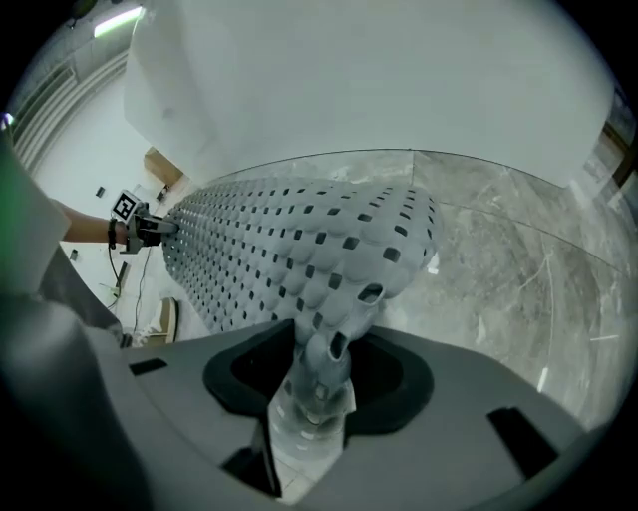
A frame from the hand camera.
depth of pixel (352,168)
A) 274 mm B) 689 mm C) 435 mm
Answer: A
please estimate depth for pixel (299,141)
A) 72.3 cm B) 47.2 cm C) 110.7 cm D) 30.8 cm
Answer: D
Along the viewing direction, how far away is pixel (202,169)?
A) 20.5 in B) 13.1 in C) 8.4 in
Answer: A
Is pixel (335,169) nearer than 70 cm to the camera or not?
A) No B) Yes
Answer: B
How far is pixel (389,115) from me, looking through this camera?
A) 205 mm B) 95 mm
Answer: A
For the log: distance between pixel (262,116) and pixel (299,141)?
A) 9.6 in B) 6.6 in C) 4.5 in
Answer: C
